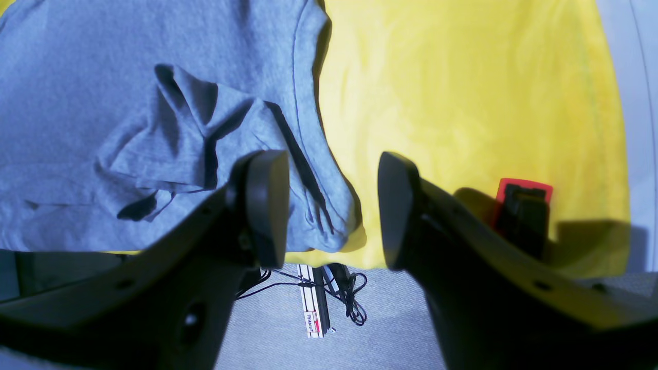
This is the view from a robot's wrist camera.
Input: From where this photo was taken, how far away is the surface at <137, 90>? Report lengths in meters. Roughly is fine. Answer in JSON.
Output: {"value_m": 0.29}
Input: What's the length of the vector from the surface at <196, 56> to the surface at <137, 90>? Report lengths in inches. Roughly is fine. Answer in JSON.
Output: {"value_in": 3}
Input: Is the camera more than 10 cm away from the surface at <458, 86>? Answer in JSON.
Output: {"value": true}
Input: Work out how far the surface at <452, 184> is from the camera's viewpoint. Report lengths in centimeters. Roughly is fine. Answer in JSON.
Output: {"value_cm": 20}
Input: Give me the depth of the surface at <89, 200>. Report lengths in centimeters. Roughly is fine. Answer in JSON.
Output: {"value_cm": 31}
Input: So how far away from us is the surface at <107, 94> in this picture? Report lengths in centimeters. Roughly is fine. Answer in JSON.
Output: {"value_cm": 30}
